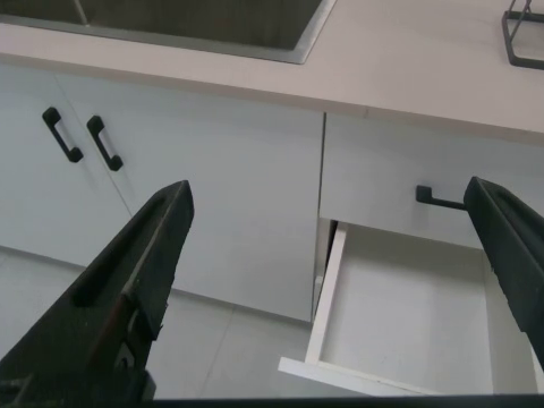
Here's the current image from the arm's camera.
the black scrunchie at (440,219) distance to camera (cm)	Can't see any black scrunchie.
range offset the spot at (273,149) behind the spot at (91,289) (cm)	42
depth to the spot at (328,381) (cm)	44
